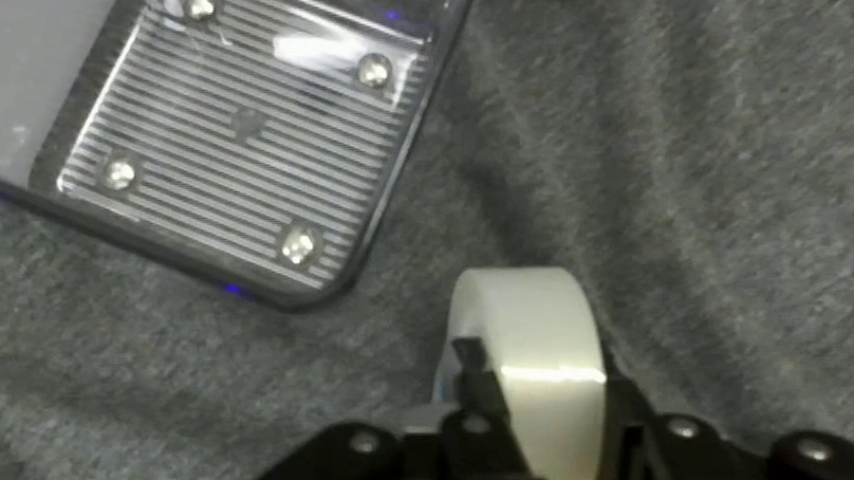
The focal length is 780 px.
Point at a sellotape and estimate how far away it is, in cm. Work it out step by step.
Position in the image: (543, 322)
Opposite edges: (483, 268), (603, 450)
Size in the image = √((603 - 483)² + (450 - 268)²) = 218 px
True size ≈ 5.0 cm
Distance from the camera = focal length × true size / size in the image = 780 × 5.0 / 218 = 17.9 cm
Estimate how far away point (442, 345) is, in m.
0.193
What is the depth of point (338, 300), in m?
0.193
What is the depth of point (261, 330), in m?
0.191
